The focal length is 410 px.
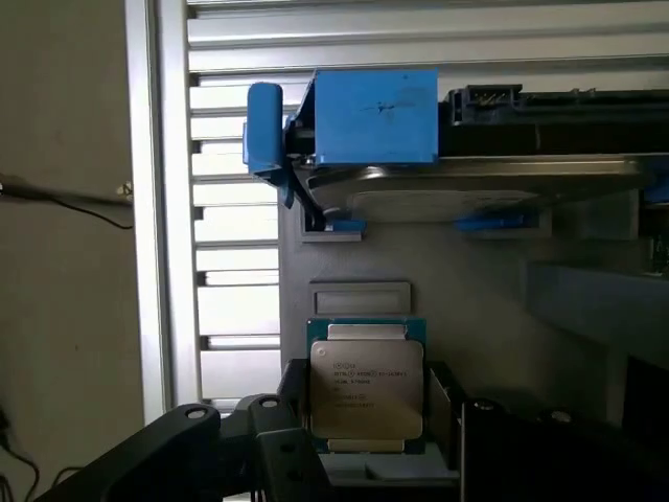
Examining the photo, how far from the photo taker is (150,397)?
25.1 cm

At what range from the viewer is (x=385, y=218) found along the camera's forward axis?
20.7cm

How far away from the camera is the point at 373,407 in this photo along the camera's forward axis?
14.3 centimetres

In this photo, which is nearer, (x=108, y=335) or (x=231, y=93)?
(x=231, y=93)

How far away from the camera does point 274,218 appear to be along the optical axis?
247mm

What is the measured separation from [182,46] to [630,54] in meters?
0.263

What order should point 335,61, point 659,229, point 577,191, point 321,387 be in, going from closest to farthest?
point 577,191 < point 321,387 < point 659,229 < point 335,61

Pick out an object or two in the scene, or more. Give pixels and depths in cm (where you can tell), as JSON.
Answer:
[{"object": "cpu", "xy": [366, 390], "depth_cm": 14.3}, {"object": "hard drive", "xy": [470, 192]}, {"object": "grey fixture", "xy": [470, 272], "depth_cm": 23.8}]

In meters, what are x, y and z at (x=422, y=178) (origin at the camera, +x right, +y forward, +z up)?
(0.021, 0.096, 0.018)

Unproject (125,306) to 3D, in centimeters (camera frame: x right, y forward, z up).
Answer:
(-54.4, 106.9, -13.4)

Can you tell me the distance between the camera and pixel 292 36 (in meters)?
0.243

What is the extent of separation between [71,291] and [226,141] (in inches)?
41.55

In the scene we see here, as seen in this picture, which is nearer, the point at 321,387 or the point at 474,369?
the point at 321,387

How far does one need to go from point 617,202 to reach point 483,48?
0.377ft

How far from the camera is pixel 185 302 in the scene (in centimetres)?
25.1

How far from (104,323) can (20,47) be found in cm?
75.0

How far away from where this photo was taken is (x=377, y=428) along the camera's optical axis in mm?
142

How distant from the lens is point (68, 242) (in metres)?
1.073
